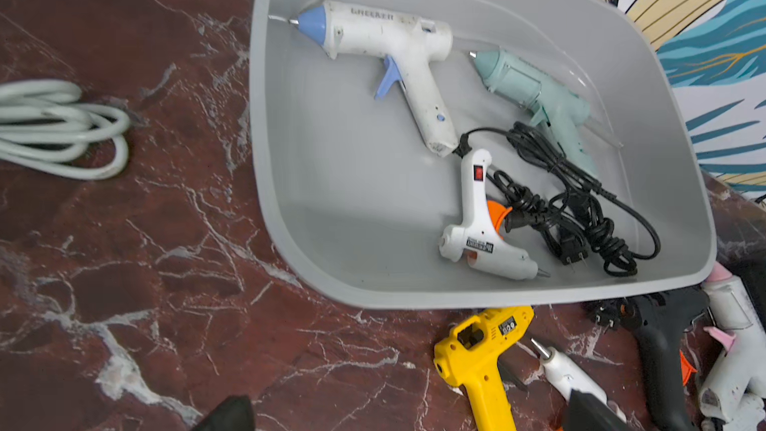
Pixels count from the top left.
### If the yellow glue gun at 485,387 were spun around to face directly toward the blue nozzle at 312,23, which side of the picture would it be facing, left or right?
Left

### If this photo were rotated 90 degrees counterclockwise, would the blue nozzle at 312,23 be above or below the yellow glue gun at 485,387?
Below

